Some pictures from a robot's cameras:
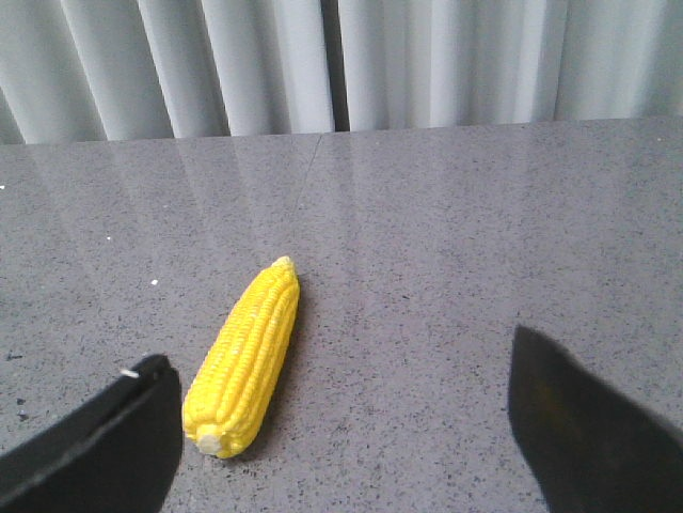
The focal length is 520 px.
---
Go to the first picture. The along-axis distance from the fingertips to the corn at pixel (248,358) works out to 0.189 metres.
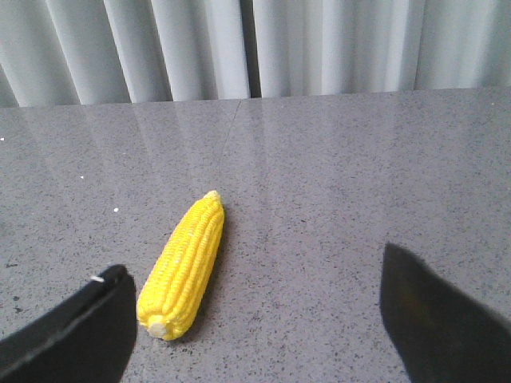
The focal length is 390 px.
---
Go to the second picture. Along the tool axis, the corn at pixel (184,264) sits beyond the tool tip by 0.192 metres.
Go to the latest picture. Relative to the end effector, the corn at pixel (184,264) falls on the left.
